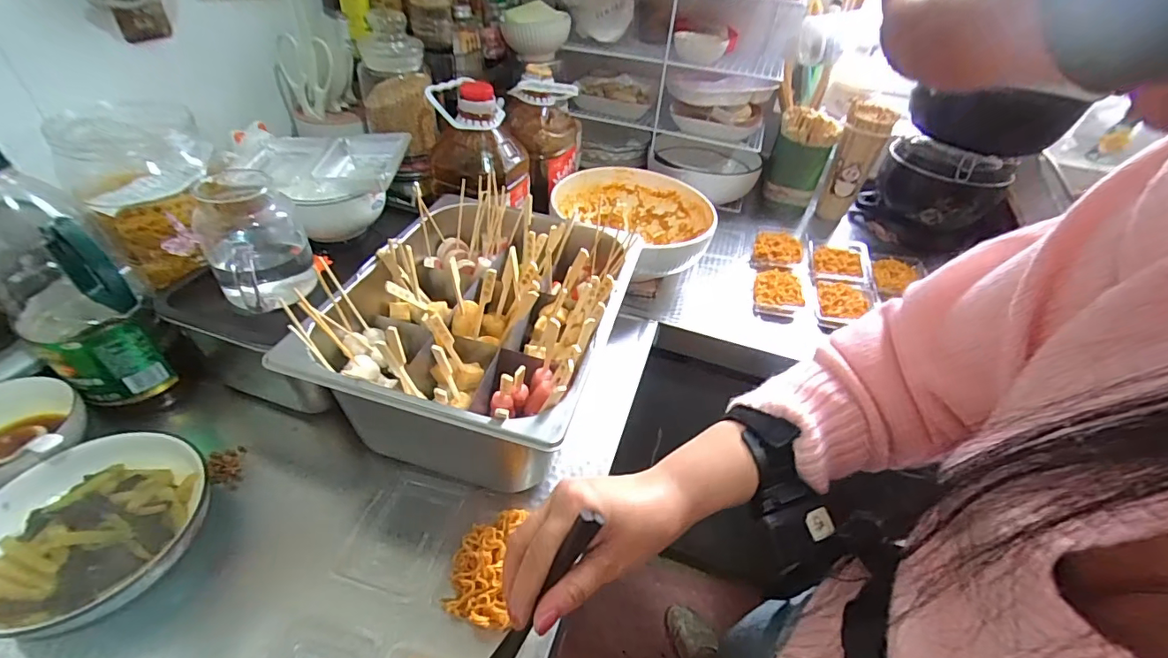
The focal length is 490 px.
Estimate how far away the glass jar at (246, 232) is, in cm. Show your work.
Edges: (221, 172), (282, 307)
True span ≈ 14.4 cm
Span in the image = √((282 - 221)² + (307 - 172)²) = 148 px
Distance from the camera = focal length × true span / span in the image = 490 × 14.4 / 148 = 47.7 cm
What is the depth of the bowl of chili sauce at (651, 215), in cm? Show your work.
Edges: (551, 214), (717, 214)
True span ≈ 26.3 cm
Span in the image = 717 - 551 = 166 px
Distance from the camera = focal length × true span / span in the image = 490 × 26.3 / 166 = 77.6 cm
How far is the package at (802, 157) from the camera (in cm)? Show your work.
Edges: (816, 110), (786, 207)
True span ≈ 19.4 cm
Span in the image = √((816 - 786)² + (207 - 110)²) = 102 px
Distance from the camera = focal length × true span / span in the image = 490 × 19.4 / 102 = 93.2 cm
